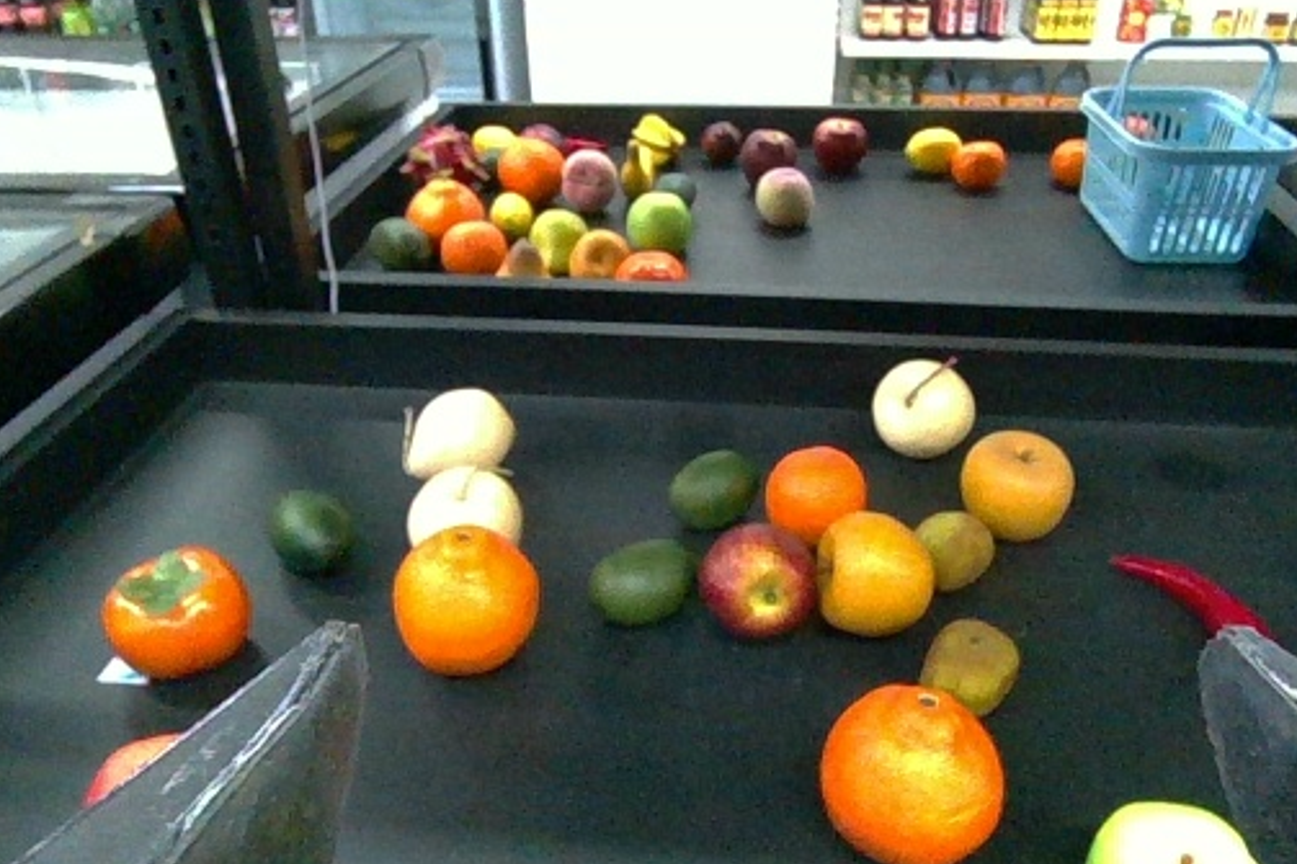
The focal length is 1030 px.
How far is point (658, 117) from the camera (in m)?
1.70
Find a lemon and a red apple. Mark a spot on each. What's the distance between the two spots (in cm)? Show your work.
Lemon: at (875, 571), depth ≈ 70.7 cm
Red apple: at (756, 579), depth ≈ 70.8 cm
Gap across the image ≈ 8.2 cm
Depth gap = 70.8 - 70.7 = 0.1 cm
Distance = sqrt(gap across the image^2 + depth gap^2) = sqrt(8.2^2 + 0.1^2) = 8.2 cm
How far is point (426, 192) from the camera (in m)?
1.36
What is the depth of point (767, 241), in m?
1.40
